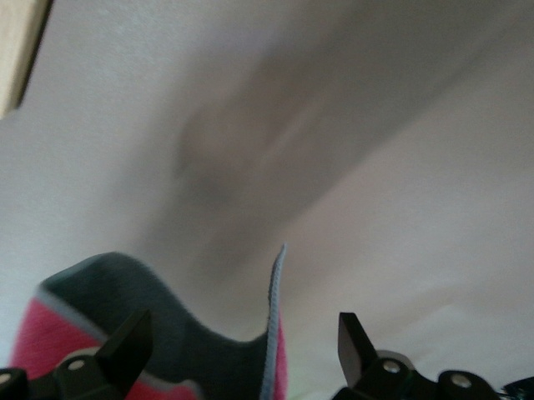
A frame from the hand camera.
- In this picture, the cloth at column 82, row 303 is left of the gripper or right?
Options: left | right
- left
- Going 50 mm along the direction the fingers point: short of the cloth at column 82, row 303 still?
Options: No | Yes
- No
